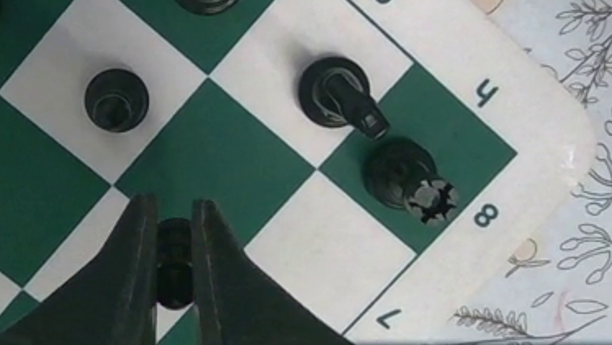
What's the distance from my viewpoint to pixel (267, 141)? Answer in a sentence. It's 181 millimetres away.
What's the distance from my viewpoint to pixel (549, 288)? Answer in a sentence. It's 209 millimetres away.
What's the distance from my viewpoint to pixel (264, 285)? Answer in a sentence. It's 97 millimetres away.
